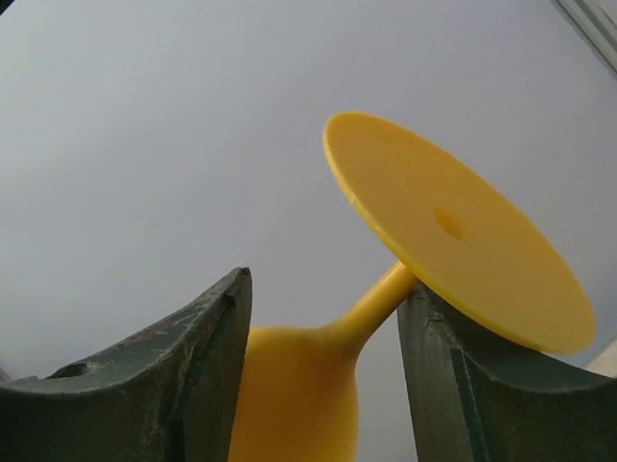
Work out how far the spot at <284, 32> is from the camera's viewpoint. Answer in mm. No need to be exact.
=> 653 mm.
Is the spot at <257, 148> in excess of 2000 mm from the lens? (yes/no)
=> No.
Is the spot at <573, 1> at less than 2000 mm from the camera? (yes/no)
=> Yes.
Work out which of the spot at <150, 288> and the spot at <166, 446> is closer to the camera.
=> The spot at <166, 446>.
